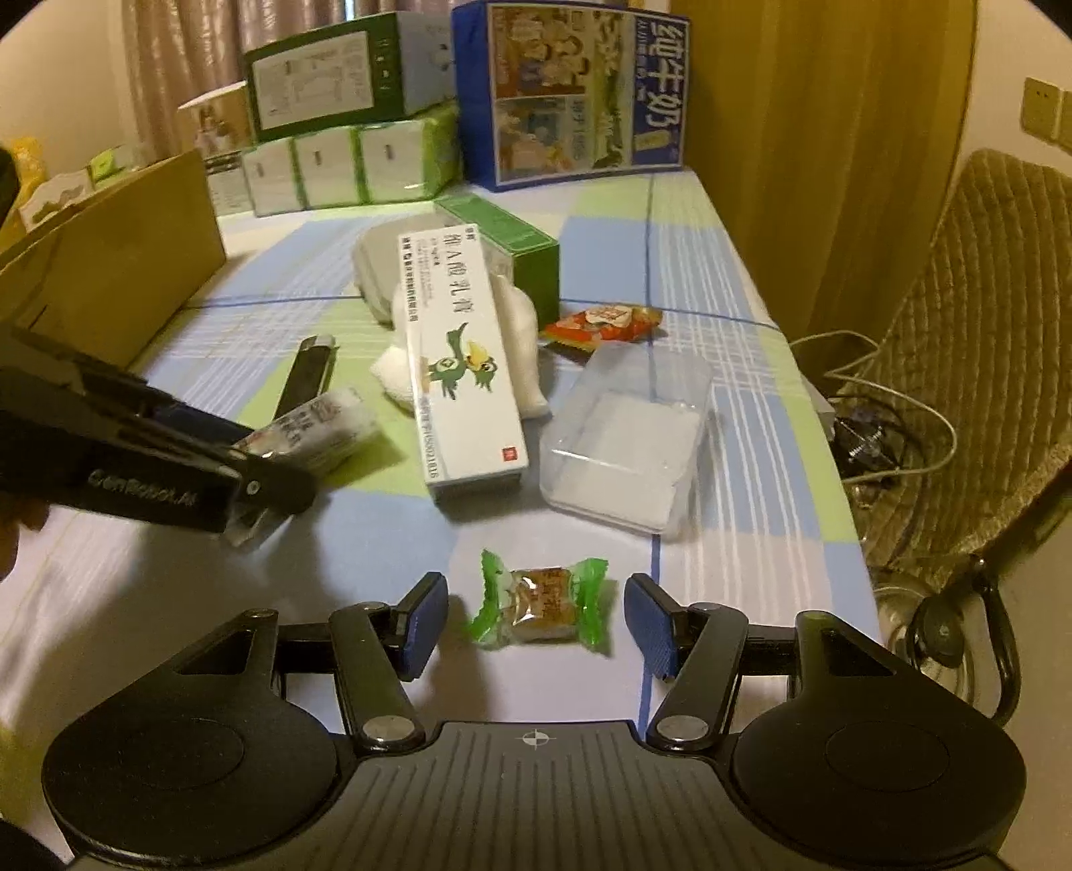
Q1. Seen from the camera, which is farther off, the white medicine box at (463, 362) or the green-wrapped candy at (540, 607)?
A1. white medicine box

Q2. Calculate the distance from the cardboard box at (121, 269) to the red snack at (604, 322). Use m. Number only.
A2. 0.365

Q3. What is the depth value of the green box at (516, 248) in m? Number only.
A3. 0.258

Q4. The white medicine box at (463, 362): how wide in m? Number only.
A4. 0.040

